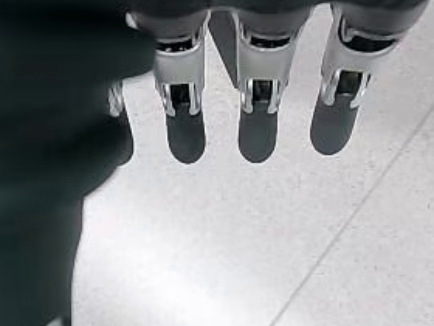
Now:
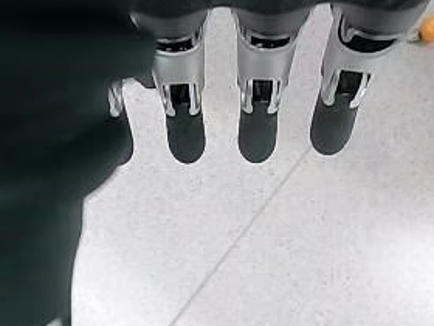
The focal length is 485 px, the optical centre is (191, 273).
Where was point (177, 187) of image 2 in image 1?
[277, 185]
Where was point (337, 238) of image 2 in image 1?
out of view
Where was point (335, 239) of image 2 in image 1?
out of view
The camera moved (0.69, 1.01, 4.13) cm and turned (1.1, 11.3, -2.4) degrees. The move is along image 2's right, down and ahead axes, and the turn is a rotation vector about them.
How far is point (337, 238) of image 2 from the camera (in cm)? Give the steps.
In image 1: out of view, so can't triangulate
Depth by eye ~ 60.1 cm
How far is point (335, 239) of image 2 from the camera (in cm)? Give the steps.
In image 1: out of view, so can't triangulate
Depth by eye ~ 60.1 cm
